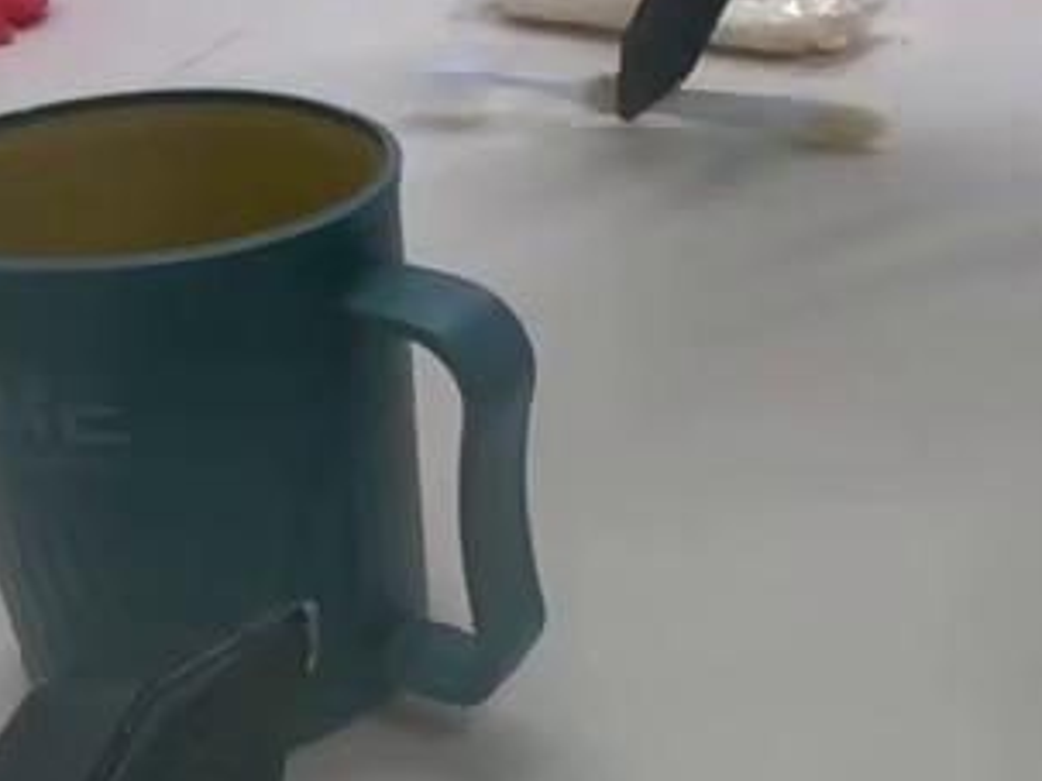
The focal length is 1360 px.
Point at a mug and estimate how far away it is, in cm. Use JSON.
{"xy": [166, 307], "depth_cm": 18.3}
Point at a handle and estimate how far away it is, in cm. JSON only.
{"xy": [455, 318], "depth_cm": 19.7}
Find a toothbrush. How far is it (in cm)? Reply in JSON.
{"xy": [806, 122], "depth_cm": 52.9}
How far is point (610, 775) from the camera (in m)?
0.235
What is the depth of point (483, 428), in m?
0.200
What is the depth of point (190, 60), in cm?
59.7
